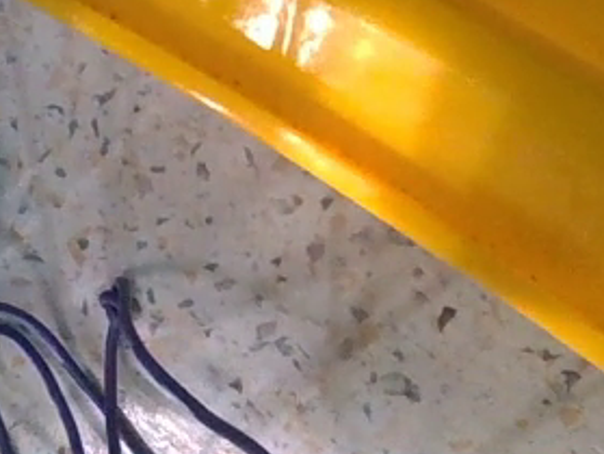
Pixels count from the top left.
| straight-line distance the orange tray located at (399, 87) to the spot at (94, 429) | 85 millimeters. |
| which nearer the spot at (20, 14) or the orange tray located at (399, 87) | The orange tray located at (399, 87). |
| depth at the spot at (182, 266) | 128 millimeters. |
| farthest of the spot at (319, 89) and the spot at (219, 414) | The spot at (219, 414). |
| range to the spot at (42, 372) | 135 millimeters. |
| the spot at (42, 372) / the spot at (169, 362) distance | 23 millimeters. |
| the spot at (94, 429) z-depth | 135 millimeters. |
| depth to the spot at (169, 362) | 130 millimeters. |
